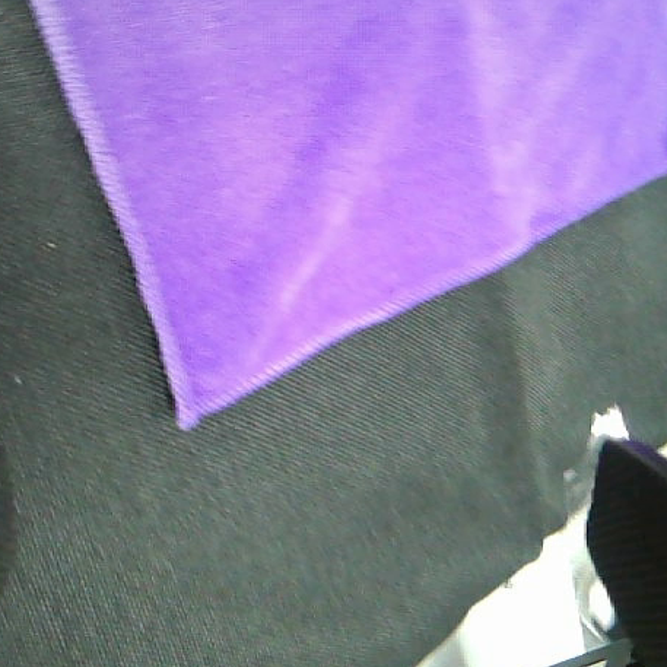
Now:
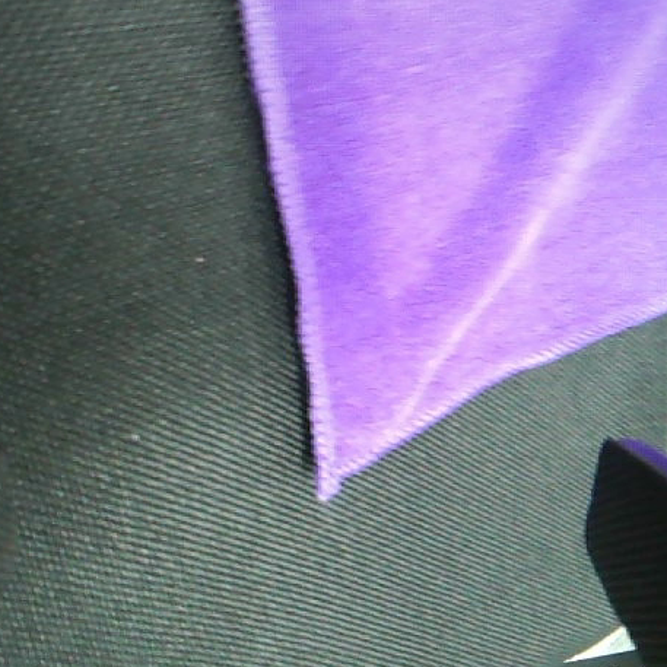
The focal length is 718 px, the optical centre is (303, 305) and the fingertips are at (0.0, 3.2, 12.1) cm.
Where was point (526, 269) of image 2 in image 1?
[346, 244]
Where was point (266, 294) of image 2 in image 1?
[113, 270]
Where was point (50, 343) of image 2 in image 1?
out of view
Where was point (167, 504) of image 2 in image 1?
[53, 435]
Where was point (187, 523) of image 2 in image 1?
[73, 451]
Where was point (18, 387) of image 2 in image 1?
out of view
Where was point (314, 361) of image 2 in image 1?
[160, 319]
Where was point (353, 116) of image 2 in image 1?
[163, 135]
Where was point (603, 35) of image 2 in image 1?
[369, 59]
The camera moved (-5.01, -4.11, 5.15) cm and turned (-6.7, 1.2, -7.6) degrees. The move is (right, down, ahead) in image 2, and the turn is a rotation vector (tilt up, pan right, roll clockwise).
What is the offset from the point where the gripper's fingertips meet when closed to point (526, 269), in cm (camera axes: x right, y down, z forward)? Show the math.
Match in image 1: (346, 244)
Lens distortion: small
With the camera's turn undone = (346, 244) rotated by (6.7, -1.2, 7.6) degrees = (345, 164)
Parallax in x = 345 − 526 = -181 px
Pixels from centre = 345 − 303 = 42 px
Depth = (focal length × move right − pixels from centre × move ahead) ÷ parallax = (718 × (-5.01) − 42 × 5.15) ÷ (-181) = (-3597.18 − 216.3) ÷ (-181) = -3813.48 ÷ (-181) = 21.1 cm
Right of the camera = (x − centre x) × depth ÷ focal length = (526 − 303) × 21.1 ÷ 718 = 6.6 cm
Down from the camera = (y − centre y) × depth ÷ focal length = (269 − 305) × 21.1 ÷ 718 = -1.1 cm
From the fingertips = (right, down, depth) − fingertips = (6.6, -1.1, 21.1) − (0.0, 3.2, 12.1) = (6.6, -4.3, 9.0) cm
Between the fingers? no
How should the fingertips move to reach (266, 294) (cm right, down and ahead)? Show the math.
Match in image 1: (113, 270)
Lens distortion: small
With the camera's turn undone = (113, 270) rotated by (6.7, -1.2, 7.6) degrees = (106, 158)
Parallax in x = 106 − 266 = -160 px
Pixels from centre = 106 − 303 = -197 px
Depth = (focal length × move right − pixels from centre × move ahead) ÷ parallax = (718 × (-5.01) − (-197) × 5.15) ÷ (-160) = (-3597.18 − (-1014.55)) ÷ (-160) = -2582.63 ÷ (-160) = 16.1 cm
Right of the camera = (x − centre x) × depth ÷ focal length = (266 − 303) × 16.1 ÷ 718 = -0.8 cm
Down from the camera = (y − centre y) × depth ÷ focal length = (294 − 305) × 16.1 ÷ 718 = -0.2 cm
From the fingertips = (right, down, depth) − fingertips = (-0.8, -0.2, 16.1) − (0.0, 3.2, 12.1) = (-0.8, -3.4, 4.0) cm
Between the fingers? no
